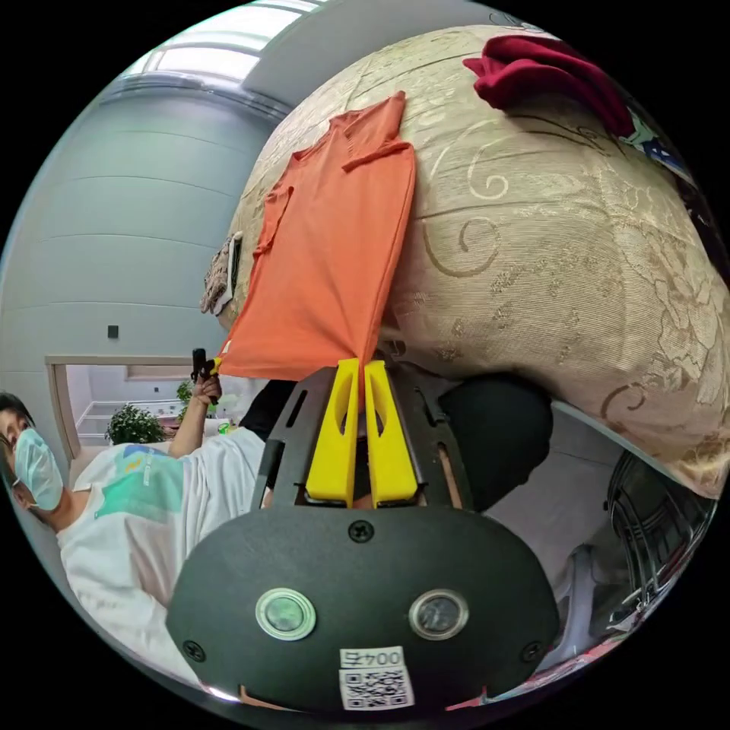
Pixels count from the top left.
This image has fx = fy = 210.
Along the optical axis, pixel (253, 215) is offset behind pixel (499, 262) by 25.4 inches.
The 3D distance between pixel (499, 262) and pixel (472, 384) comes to 6.7 inches.
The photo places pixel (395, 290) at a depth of 12.7 inches.
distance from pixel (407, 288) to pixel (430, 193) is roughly 7.2 inches
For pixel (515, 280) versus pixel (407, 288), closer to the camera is pixel (515, 280).
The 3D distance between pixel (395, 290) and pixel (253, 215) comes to 43.2 inches.
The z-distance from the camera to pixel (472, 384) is 11.1 inches.
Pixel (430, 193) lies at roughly 10.9 inches from the camera.
